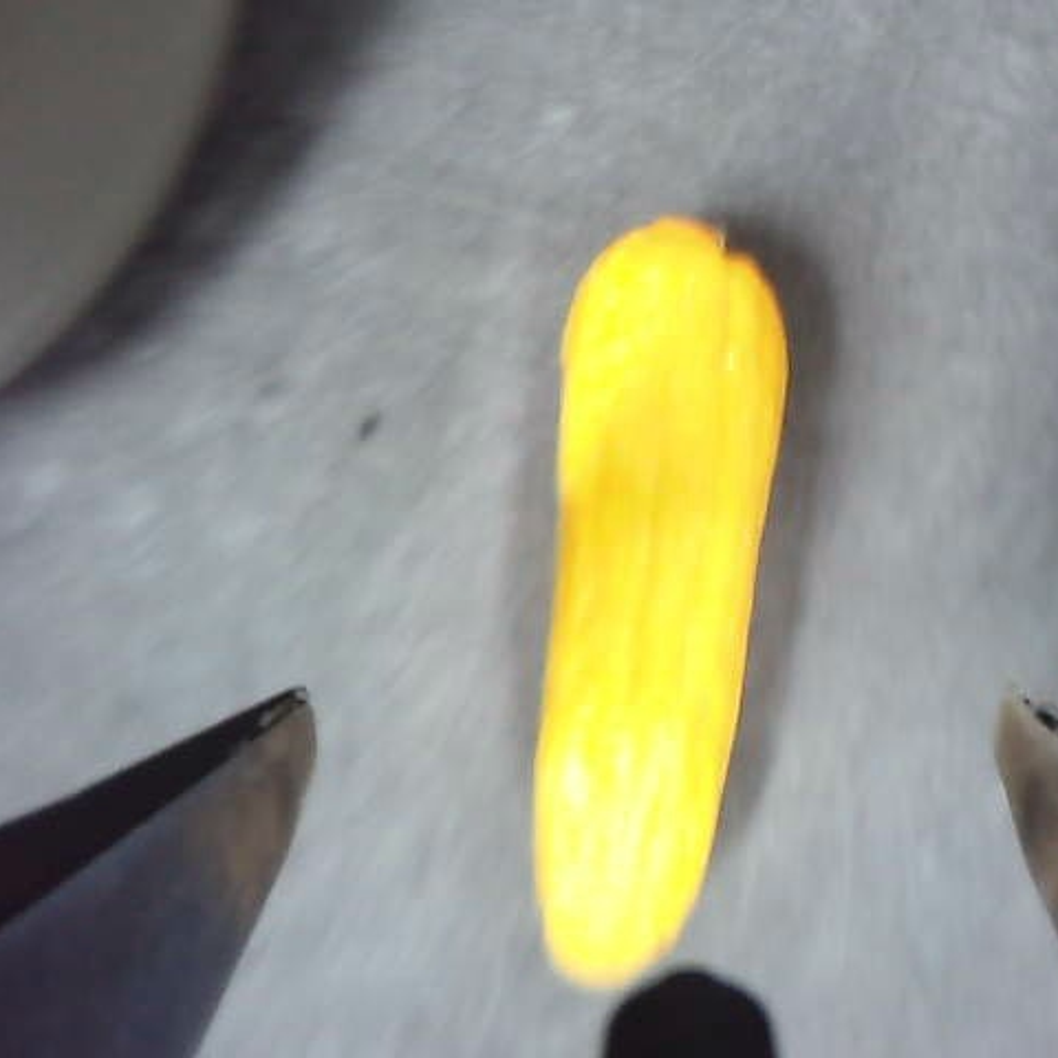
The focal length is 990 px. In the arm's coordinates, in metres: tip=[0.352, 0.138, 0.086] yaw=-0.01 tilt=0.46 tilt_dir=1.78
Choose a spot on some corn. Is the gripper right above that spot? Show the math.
Corn: at (651, 585)
Going straight down, the gripper lands at: (699, 690)
Error right in the picture ≈ -0.008 m
Error up in the picture ≈ 0.019 m
Picture right, in the arm's axes = (cos(yaw), sin(yaw)) = (cos(-0.01), sin(-0.01)) = (1.000, -0.010)
Picture up, in the arm's axes = (-sin(yaw), cos(yaw)) = (0.010, 1.000)
Move = error right × picture right + error up × picture up = -0.008 × (1.000, -0.010) + 0.019 × (0.010, 1.000) = (-0.008, 0.019) m
Goal = tip + move = (0.352, 0.138) + (-0.008, 0.019) = (0.344, 0.157) m
Length of the move = √((-0.008)² + 0.019²) = 0.021 m
Lined up (within 0.02 m)? 0.021 ≥ 0.02, so no
